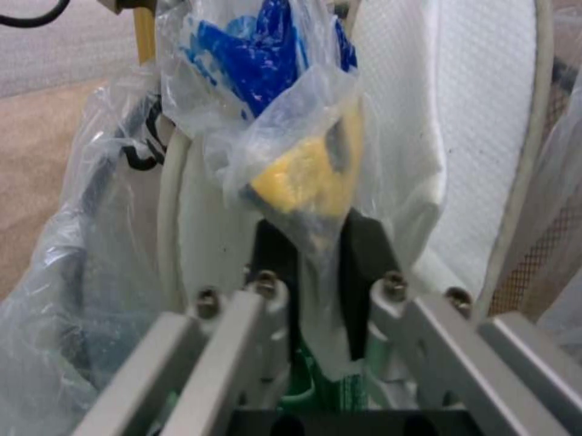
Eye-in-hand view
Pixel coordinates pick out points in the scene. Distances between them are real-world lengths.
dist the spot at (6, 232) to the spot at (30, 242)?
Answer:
2.0 inches
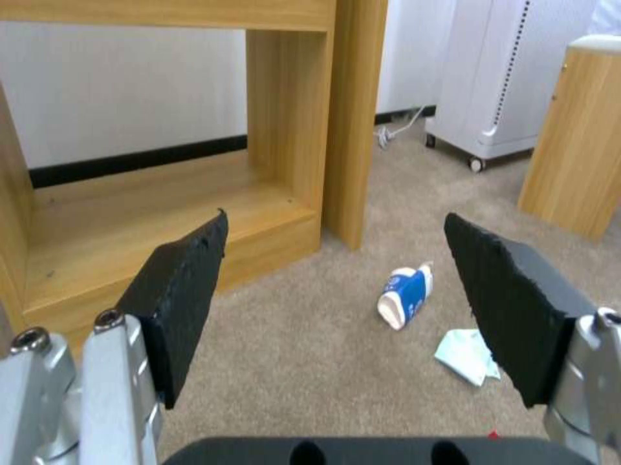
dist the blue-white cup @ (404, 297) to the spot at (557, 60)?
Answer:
48.6 inches
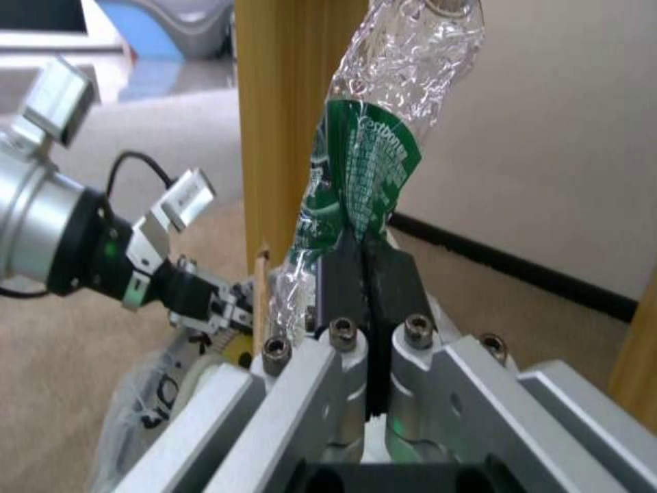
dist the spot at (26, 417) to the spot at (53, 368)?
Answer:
3.7 inches
